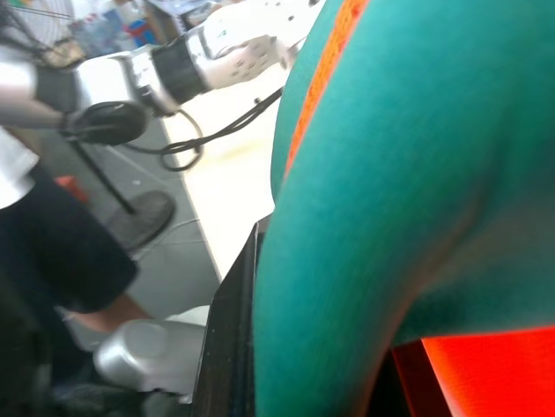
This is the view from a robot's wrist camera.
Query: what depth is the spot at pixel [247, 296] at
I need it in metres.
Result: 0.067 m
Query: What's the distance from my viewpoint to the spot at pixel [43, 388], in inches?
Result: 9.9 in
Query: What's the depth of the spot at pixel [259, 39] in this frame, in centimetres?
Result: 30.2 cm
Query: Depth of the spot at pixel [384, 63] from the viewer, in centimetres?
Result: 5.0 cm
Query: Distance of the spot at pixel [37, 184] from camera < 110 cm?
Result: Yes
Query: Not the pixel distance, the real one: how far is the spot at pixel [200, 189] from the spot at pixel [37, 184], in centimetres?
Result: 35.4 cm
